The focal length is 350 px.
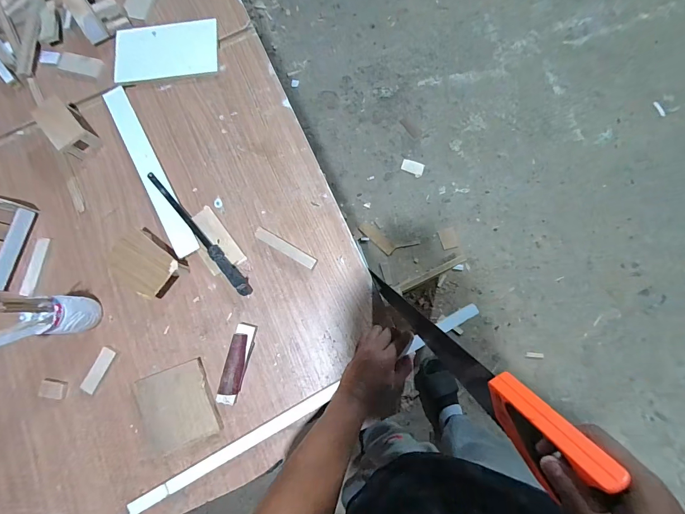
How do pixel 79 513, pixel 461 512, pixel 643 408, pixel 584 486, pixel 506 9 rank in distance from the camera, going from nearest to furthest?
1. pixel 584 486
2. pixel 461 512
3. pixel 79 513
4. pixel 643 408
5. pixel 506 9

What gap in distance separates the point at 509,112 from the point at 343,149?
0.700 metres

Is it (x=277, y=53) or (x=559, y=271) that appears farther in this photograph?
(x=277, y=53)

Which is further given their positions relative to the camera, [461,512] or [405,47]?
[405,47]

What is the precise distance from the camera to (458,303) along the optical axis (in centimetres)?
131.1

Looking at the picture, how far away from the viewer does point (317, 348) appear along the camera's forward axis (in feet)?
1.958

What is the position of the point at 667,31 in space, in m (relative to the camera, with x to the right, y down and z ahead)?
(1.357, -0.938, 1.446)

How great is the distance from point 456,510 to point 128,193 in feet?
2.391

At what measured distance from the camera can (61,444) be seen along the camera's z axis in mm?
590

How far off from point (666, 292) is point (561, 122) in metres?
0.756

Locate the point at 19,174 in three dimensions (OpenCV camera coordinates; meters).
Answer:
(-0.638, -0.164, 0.690)

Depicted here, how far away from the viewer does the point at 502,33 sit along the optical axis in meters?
1.486

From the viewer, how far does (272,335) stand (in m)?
0.605

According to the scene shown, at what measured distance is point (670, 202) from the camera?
135.5 centimetres

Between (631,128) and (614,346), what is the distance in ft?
2.866

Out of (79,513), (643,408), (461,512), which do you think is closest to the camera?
(461,512)

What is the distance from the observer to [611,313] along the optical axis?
1.276 m

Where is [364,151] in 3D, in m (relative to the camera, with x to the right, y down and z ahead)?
(0.091, -0.436, 1.444)

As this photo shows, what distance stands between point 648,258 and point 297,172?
1.422 m

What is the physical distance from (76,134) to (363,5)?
139.9cm

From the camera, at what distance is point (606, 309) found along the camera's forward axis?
1280 millimetres

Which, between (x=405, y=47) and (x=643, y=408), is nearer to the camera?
(x=643, y=408)

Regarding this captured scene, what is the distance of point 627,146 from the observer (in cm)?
139.7
